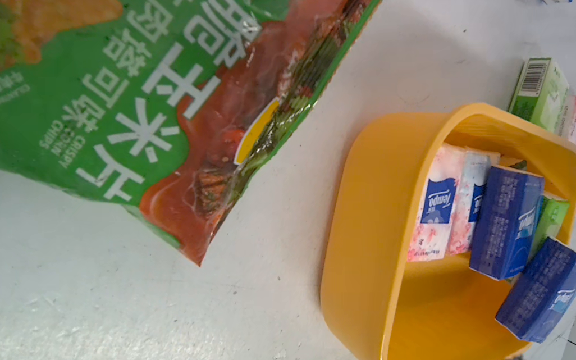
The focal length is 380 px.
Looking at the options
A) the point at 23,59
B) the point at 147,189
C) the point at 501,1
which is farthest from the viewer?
the point at 501,1

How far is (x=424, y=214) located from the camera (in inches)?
9.26

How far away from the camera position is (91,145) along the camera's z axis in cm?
11.4

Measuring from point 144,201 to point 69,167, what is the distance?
0.92 inches

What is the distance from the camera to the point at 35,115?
0.357 ft

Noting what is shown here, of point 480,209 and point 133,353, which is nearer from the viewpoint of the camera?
point 133,353

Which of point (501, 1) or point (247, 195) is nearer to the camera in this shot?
point (247, 195)

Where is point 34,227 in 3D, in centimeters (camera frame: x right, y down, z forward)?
(-9.2, 1.6, 14.5)

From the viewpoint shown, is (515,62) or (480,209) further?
(515,62)

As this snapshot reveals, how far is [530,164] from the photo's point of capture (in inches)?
12.42

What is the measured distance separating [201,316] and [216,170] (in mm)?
96

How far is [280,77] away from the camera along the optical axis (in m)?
0.12

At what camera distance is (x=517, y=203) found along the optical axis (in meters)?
0.25

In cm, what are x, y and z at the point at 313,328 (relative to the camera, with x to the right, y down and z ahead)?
(1.7, 8.9, 24.7)

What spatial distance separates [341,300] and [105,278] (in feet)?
0.39

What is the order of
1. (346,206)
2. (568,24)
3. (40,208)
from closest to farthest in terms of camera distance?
(40,208) < (346,206) < (568,24)

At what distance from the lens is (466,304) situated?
12.97 inches

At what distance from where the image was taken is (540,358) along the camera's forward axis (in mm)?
580

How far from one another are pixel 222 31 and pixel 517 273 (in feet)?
0.91

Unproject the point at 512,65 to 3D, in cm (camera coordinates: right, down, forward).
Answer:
(20.5, -9.7, 33.1)

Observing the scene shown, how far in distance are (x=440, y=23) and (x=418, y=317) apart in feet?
0.68

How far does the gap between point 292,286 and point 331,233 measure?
0.04 meters

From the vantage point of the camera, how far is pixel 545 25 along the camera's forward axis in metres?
0.35
